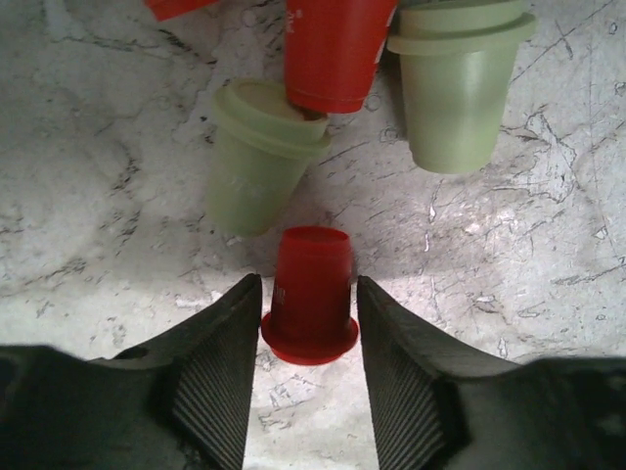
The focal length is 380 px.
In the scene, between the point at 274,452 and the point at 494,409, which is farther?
the point at 274,452

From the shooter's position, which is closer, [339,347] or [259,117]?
[259,117]

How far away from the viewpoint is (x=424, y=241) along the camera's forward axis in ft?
0.488

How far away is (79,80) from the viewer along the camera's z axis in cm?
12.7

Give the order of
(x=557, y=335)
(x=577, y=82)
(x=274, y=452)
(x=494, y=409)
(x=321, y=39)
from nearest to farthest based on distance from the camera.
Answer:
(x=494, y=409)
(x=321, y=39)
(x=577, y=82)
(x=557, y=335)
(x=274, y=452)

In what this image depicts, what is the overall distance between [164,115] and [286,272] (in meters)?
0.068

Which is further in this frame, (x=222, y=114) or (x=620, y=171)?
(x=620, y=171)

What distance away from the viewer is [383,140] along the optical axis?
133 millimetres

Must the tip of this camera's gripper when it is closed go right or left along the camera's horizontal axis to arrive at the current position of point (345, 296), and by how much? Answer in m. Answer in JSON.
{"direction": "right", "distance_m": 0.018}

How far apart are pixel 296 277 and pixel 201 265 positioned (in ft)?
0.159

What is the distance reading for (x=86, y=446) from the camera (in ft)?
0.139

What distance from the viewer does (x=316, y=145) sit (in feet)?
0.353

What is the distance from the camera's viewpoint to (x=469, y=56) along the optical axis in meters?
0.091

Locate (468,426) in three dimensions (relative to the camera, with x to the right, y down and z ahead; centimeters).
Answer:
(2.0, 2.5, 5.0)

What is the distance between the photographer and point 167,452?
0.063m

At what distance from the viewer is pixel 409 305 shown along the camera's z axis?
162mm

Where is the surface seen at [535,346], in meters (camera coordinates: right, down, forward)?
(0.099, 0.049, 0.169)

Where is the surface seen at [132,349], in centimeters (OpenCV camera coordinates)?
(-3.8, 2.4, 8.0)

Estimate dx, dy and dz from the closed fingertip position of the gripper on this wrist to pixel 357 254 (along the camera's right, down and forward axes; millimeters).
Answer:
(24, -11, 2)

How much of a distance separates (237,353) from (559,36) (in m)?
0.135

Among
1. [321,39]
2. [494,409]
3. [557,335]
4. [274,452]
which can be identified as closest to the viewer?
[494,409]

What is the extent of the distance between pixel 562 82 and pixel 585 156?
0.091ft

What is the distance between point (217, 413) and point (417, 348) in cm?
4.5

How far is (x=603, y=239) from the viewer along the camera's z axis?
14.6cm

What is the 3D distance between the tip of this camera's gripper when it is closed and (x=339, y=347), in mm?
30

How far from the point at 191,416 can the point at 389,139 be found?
0.343 ft

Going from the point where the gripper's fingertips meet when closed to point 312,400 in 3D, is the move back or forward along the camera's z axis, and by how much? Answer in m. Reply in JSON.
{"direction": "forward", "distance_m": 0.038}
